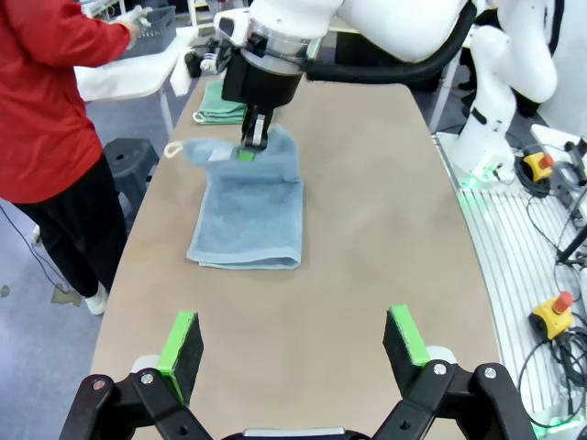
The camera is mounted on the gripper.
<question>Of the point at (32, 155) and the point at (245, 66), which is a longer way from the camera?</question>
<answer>The point at (32, 155).</answer>
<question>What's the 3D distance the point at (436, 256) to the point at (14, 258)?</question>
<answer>210.5 cm.</answer>
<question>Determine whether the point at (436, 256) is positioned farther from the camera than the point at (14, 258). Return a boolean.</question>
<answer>False</answer>
